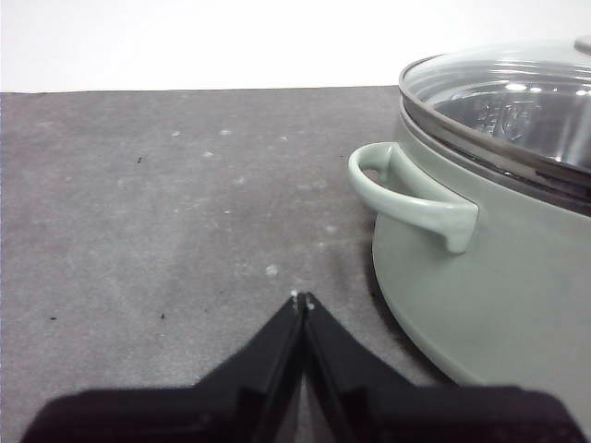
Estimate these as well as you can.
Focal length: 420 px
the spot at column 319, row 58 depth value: 70.9 cm
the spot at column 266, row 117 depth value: 60.6 cm
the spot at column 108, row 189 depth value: 43.0 cm
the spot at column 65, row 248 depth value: 34.8 cm
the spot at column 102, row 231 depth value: 36.8 cm
